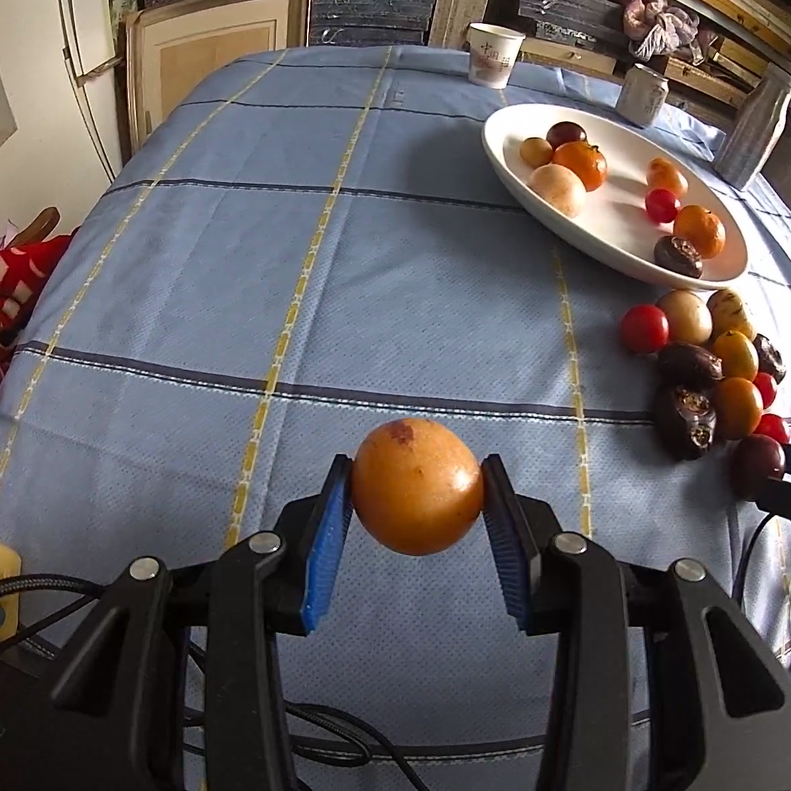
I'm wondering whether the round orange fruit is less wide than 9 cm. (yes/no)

Yes

